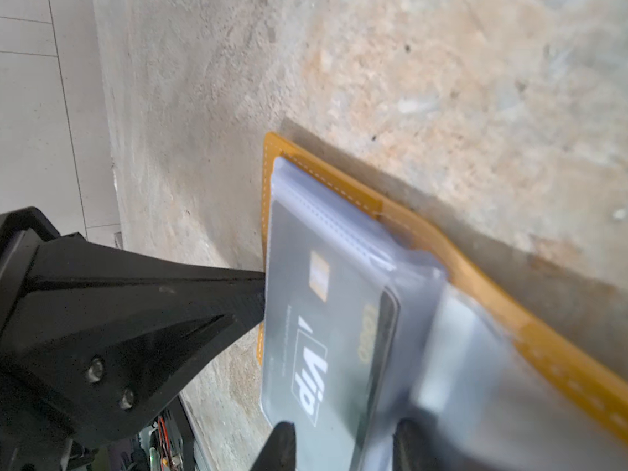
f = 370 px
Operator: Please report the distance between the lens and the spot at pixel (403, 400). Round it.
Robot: 9 cm.
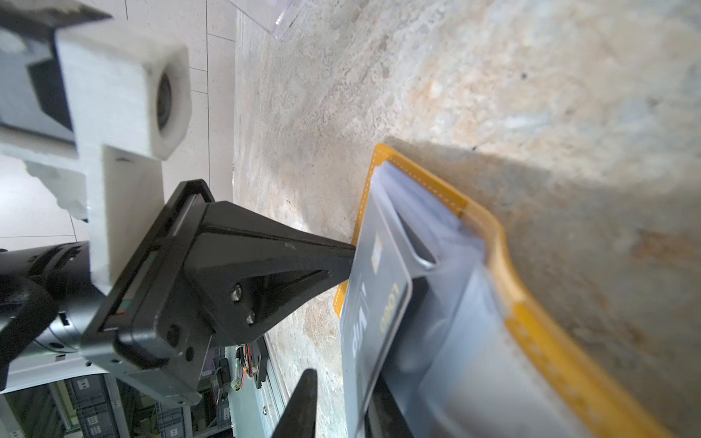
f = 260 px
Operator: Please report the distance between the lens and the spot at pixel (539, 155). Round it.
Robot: 7 cm.
